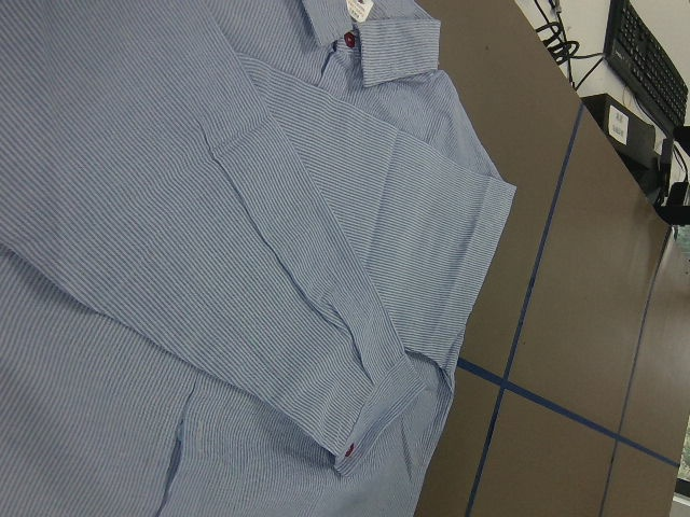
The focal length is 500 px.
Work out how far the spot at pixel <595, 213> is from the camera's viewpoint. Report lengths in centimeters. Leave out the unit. 74.8
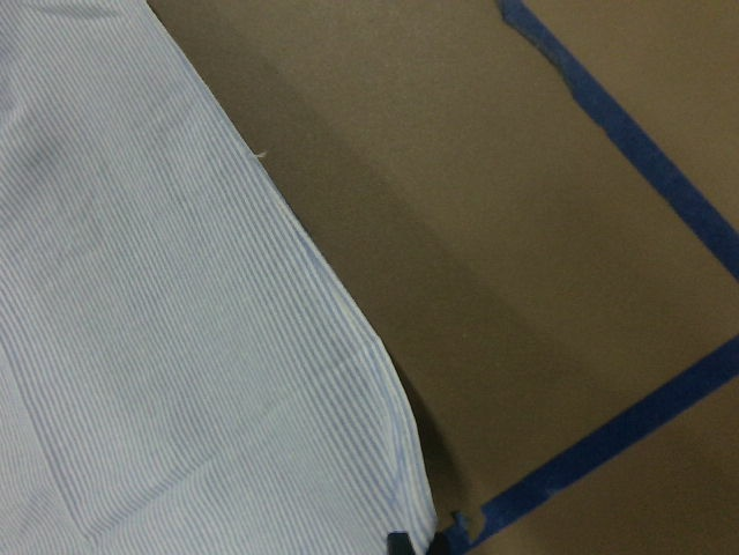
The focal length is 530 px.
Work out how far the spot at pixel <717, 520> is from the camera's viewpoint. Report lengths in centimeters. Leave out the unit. 16.9
